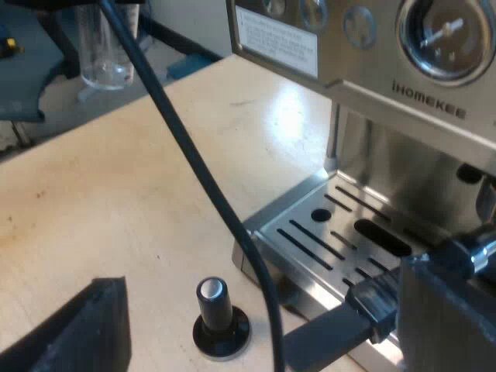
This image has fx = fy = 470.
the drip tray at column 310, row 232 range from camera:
423 mm
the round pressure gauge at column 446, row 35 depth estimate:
192 mm
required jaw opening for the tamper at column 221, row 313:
44 mm
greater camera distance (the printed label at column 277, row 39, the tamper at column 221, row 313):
the tamper
